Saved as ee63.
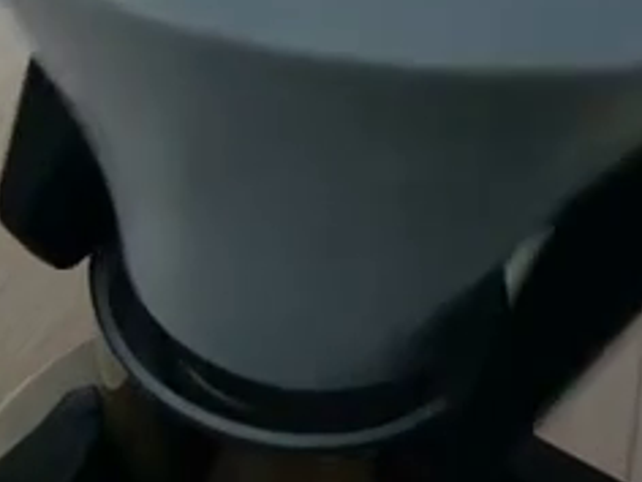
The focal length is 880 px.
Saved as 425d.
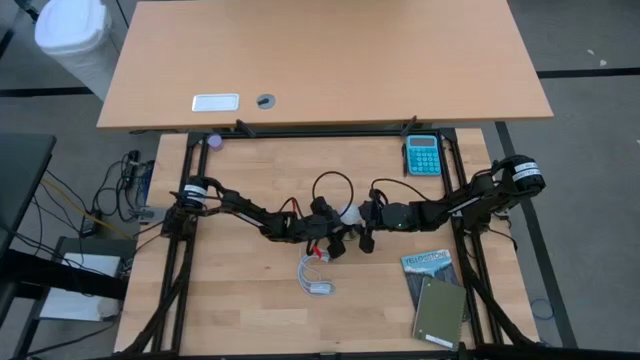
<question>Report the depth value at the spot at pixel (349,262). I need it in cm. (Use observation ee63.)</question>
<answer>about 6.1 cm</answer>
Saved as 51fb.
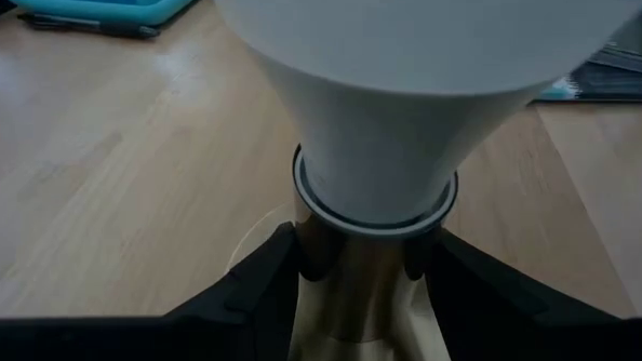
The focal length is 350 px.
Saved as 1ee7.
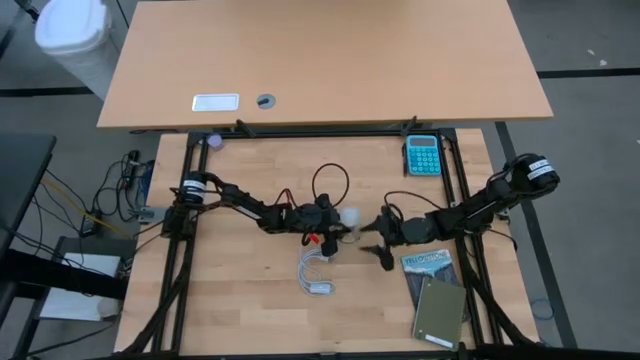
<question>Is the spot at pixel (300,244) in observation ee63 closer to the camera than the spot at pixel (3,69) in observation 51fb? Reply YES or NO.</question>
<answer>YES</answer>
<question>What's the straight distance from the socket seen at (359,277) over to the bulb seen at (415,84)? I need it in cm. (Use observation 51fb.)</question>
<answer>about 5.7 cm</answer>
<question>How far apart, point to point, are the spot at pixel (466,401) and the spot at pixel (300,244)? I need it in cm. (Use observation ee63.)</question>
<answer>about 2.6 cm</answer>
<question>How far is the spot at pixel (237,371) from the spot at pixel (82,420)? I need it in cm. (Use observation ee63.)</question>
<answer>about 2.5 cm</answer>
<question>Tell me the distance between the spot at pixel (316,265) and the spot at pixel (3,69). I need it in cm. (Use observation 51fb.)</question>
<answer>about 32.5 cm</answer>
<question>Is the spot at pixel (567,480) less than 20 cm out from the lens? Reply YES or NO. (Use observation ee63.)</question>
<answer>YES</answer>
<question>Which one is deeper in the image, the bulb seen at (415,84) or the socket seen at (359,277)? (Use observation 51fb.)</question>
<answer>the socket</answer>
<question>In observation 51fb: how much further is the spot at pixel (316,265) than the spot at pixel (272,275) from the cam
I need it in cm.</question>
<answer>about 2.1 cm</answer>
